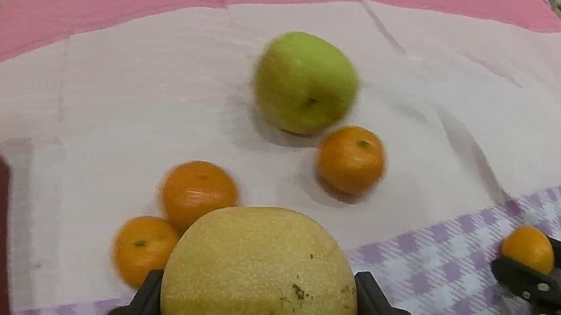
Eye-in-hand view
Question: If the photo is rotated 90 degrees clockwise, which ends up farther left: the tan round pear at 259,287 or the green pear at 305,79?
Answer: The tan round pear.

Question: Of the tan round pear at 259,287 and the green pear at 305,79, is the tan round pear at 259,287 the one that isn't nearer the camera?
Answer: No.

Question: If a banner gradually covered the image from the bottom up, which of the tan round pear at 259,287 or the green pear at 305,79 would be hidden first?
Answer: The tan round pear.

